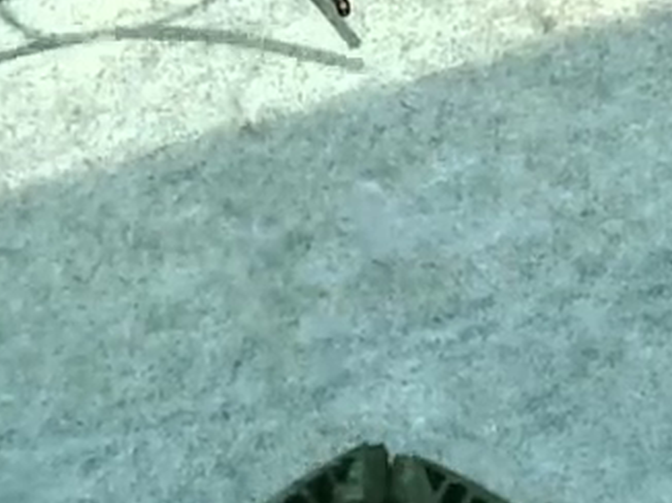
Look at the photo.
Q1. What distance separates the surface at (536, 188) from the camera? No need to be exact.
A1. It's about 20cm away.

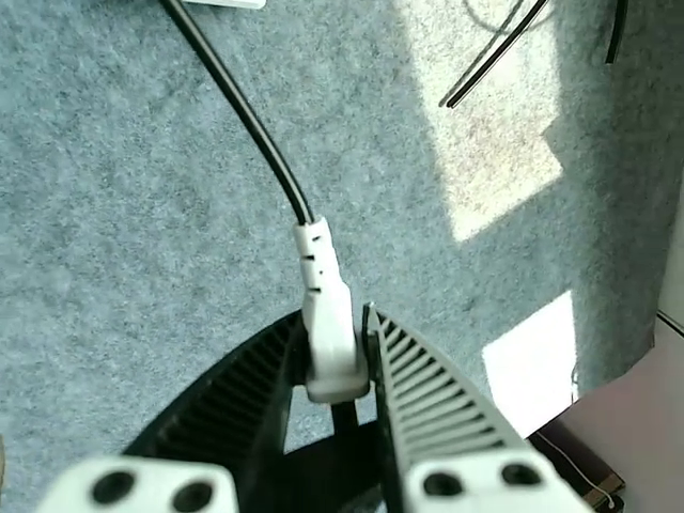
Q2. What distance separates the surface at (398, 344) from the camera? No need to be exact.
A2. It's about 11cm away.

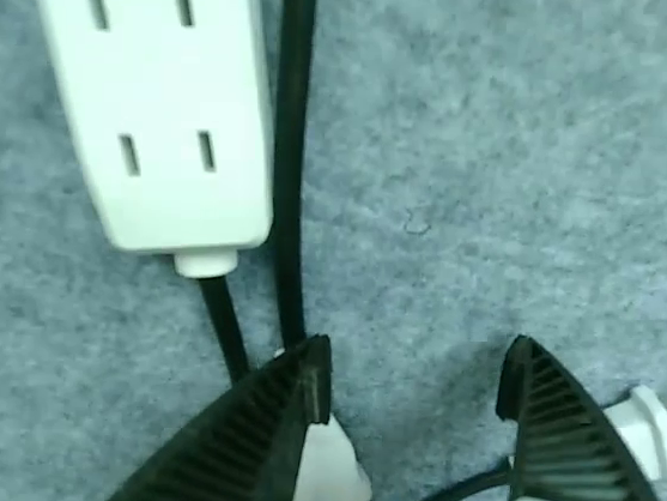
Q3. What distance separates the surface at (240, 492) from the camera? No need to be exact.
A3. It's about 9cm away.

